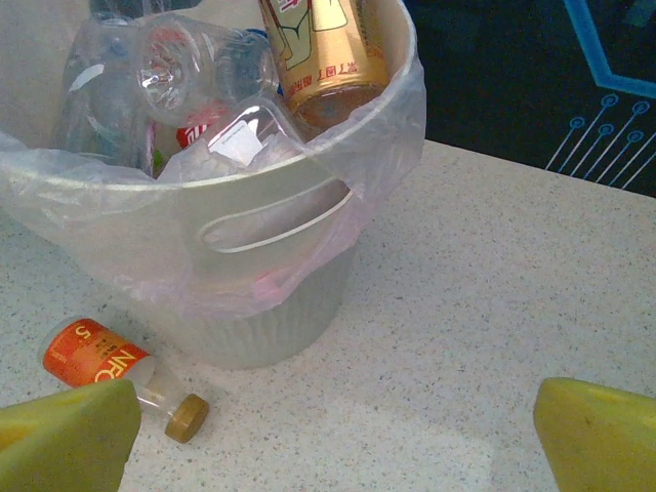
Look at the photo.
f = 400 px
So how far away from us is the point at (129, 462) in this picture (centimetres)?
That's 36.2 cm.
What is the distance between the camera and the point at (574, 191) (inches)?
Maybe 22.7 in.
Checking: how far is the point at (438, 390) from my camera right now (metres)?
Roughly 0.411 m.
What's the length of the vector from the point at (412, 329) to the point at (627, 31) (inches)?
Best guess: 15.8 in.
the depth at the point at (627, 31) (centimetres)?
Depth: 43.3 cm.
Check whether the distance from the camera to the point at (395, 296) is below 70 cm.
Yes.
